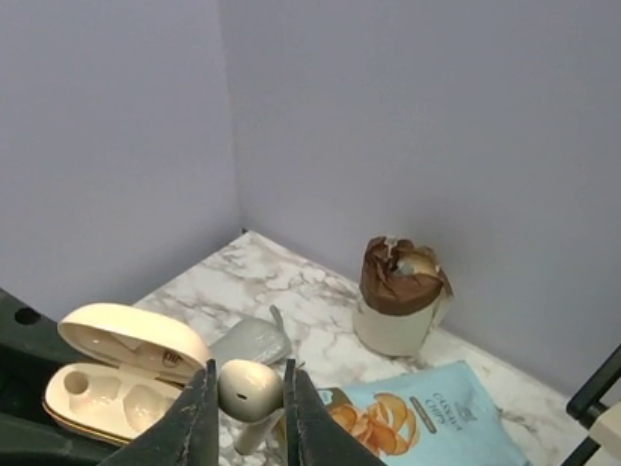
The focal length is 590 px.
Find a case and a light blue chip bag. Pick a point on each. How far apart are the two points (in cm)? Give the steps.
Case: pixel (112, 395), depth ≈ 19.3 cm
Light blue chip bag: pixel (425, 421), depth ≈ 70.0 cm
Offset across the image ≈ 25.4 cm
Depth offset = 70.0 − 19.3 = 50.7 cm
Distance = √(offset across the image² + depth offset²) = √(25.4² + 50.7²) = 56.7 cm
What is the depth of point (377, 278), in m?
0.78
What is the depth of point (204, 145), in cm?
95.6
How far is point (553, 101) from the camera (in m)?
0.61
